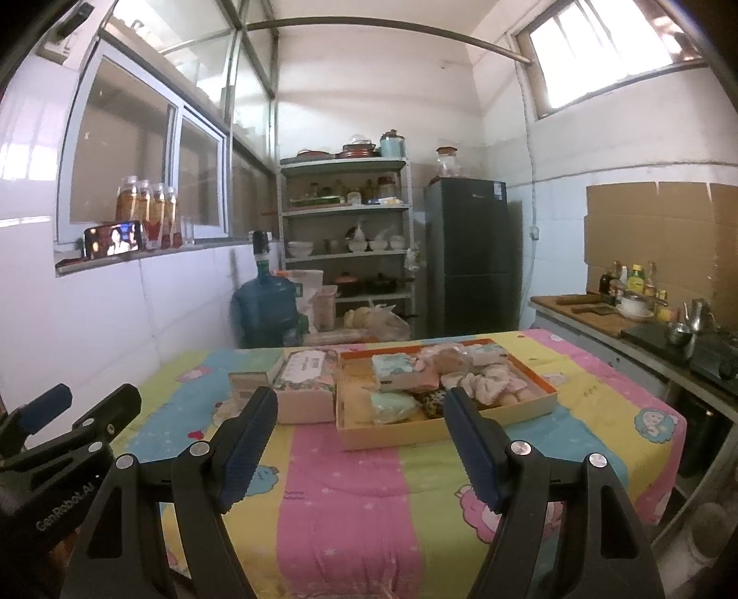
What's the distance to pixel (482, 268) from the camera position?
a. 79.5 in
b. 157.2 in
a. 79.5 in

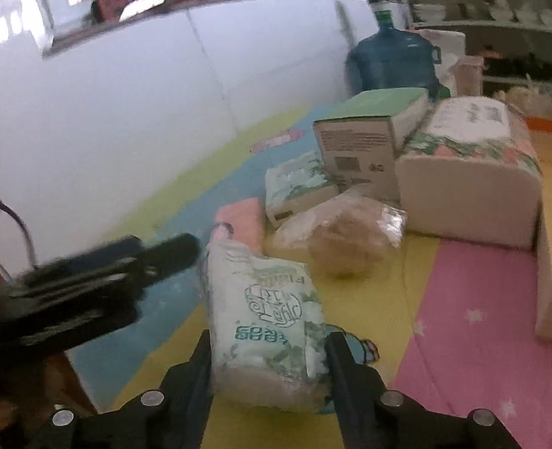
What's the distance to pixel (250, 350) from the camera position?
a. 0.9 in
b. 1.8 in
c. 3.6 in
c. 3.6 in

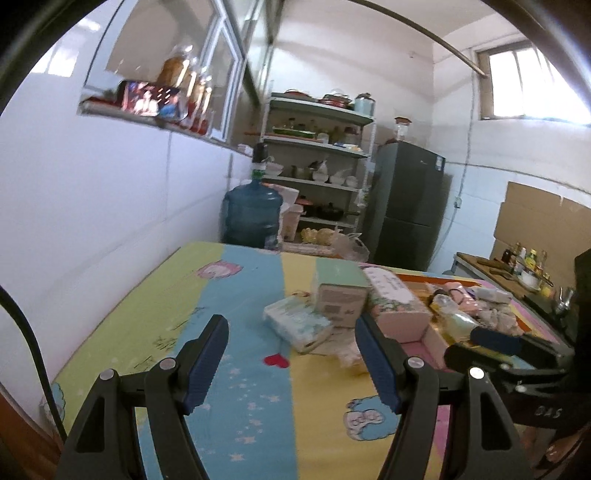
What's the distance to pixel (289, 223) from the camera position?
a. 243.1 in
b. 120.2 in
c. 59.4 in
c. 59.4 in

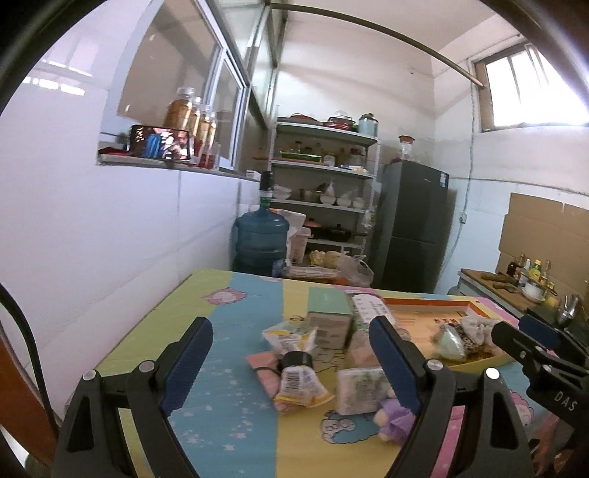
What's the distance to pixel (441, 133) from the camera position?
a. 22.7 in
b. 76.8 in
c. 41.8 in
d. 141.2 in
b. 76.8 in

